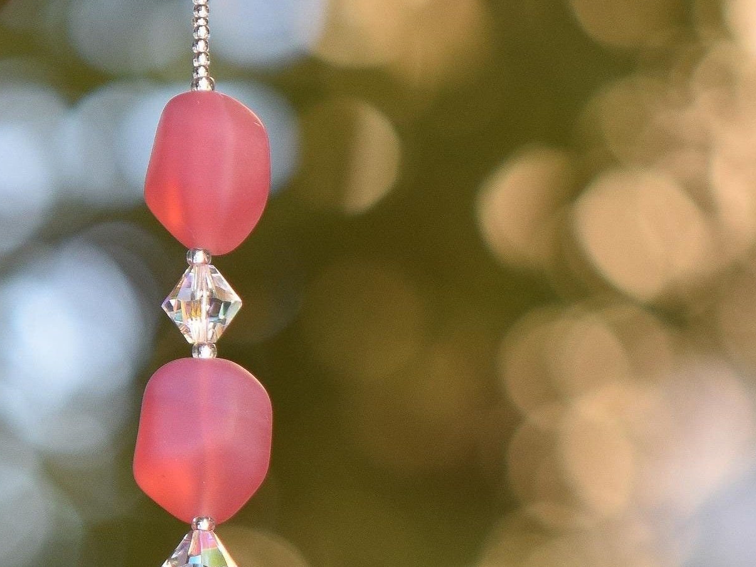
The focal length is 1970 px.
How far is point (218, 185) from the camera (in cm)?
20.4
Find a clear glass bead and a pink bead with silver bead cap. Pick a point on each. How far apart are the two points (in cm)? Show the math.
Clear glass bead: pixel (202, 304), depth ≈ 20.4 cm
Pink bead with silver bead cap: pixel (203, 439), depth ≈ 20.1 cm
Difference across the image ≈ 1.4 cm
Depth difference = 20.4 - 20.1 = 0.3 cm
Distance = sqrt(difference across the image^2 + depth difference^2) = sqrt(1.4^2 + 0.3^2) = 1.4 cm
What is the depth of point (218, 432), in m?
0.201
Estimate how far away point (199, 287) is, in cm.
20.4
